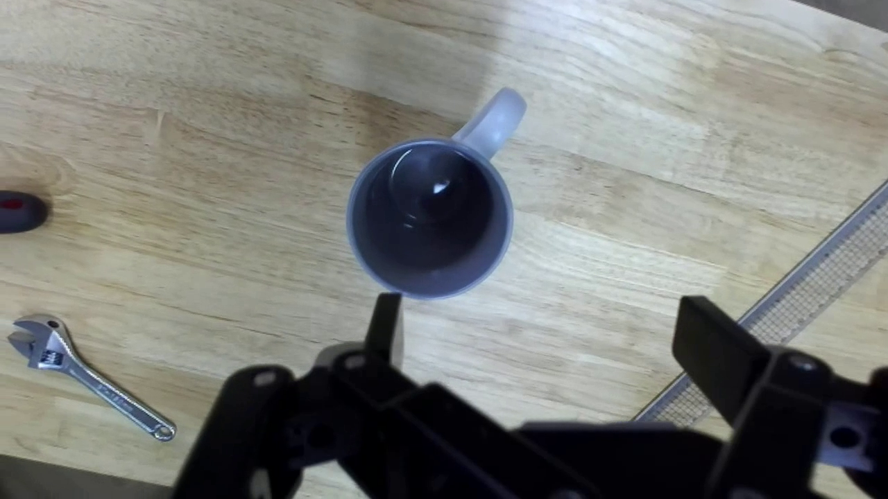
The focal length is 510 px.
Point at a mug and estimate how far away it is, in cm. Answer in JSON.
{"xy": [431, 259], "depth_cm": 32.1}
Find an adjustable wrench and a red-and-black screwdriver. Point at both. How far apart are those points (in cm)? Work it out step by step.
Adjustable wrench: at (104, 389), depth: about 41.7 cm
Red-and-black screwdriver: at (21, 213), depth: about 35.1 cm
Difference across the image: about 14.0 cm
Depth difference = 41.7 - 35.1 = 6.6 cm
Straight-line distance = sqrt(difference across the image^2 + depth difference^2) = sqrt(14.0^2 + 6.6^2) = 15.5 cm
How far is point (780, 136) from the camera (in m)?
0.377
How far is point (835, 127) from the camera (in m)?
0.377
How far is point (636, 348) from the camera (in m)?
0.428
